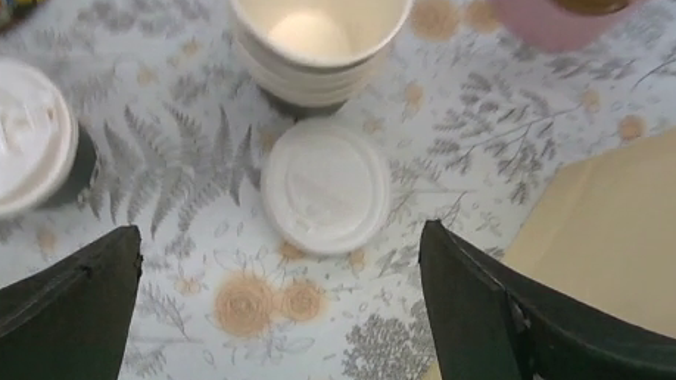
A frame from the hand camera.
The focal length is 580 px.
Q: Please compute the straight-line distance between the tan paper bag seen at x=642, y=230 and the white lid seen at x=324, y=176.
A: 200 mm
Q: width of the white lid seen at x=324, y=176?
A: 91 mm
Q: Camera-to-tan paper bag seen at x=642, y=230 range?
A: 272 mm
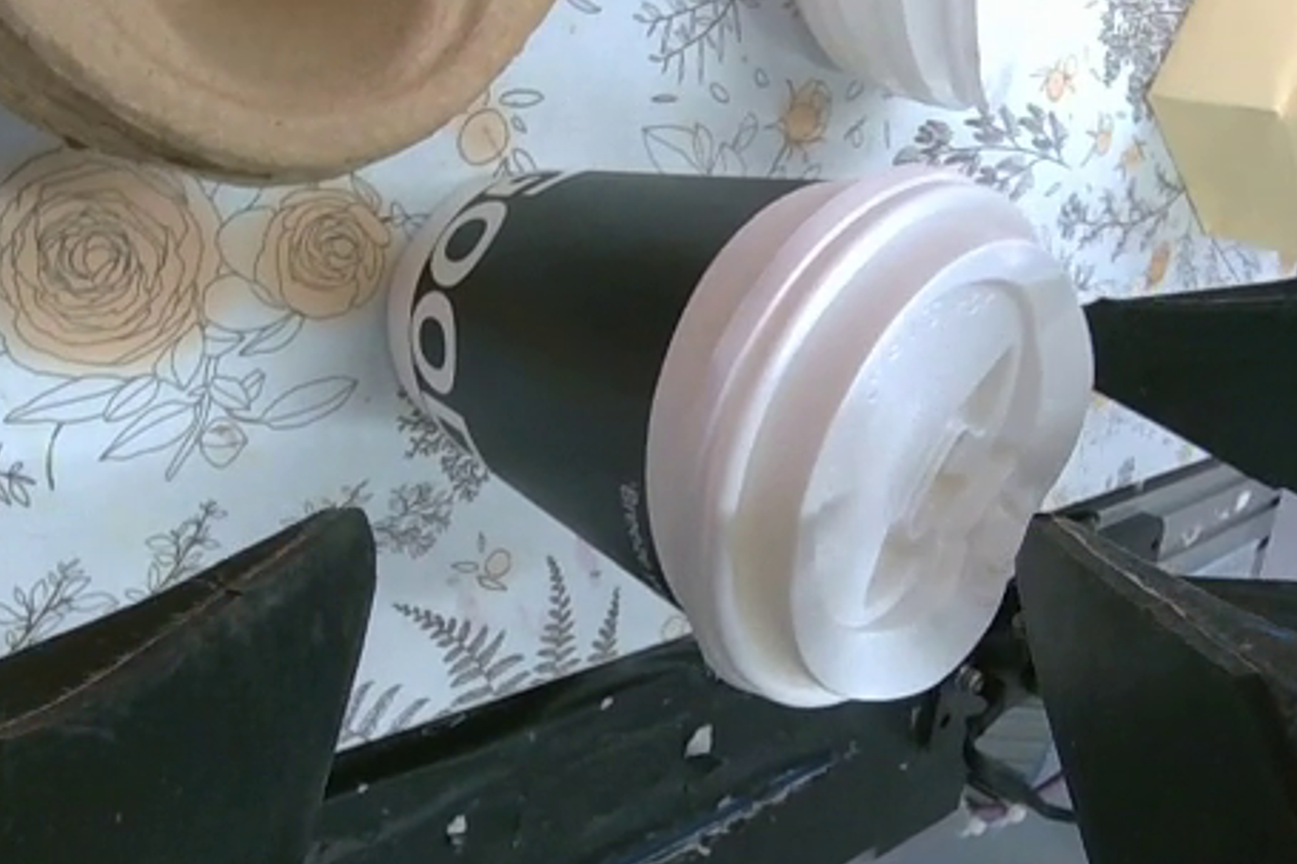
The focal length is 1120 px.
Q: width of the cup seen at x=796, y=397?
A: 78 mm
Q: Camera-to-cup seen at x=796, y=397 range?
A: 148 mm
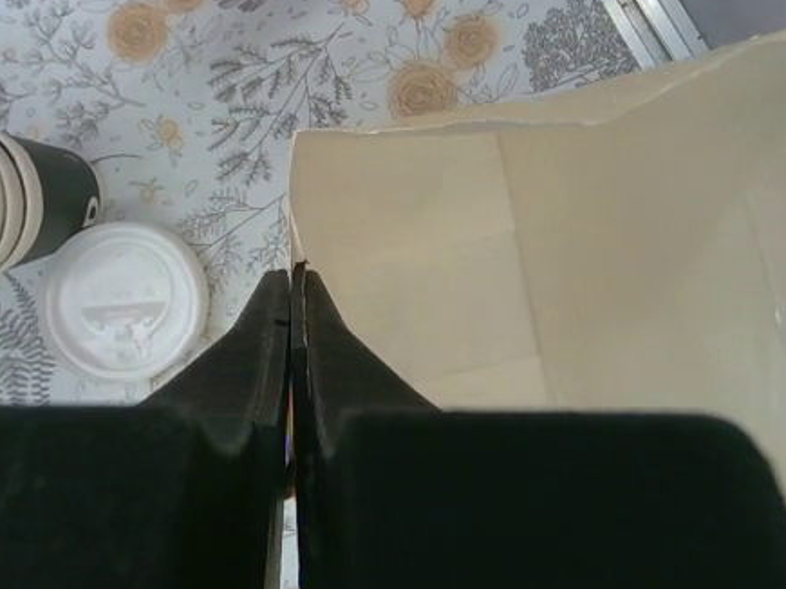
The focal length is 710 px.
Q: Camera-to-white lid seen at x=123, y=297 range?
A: 421 mm
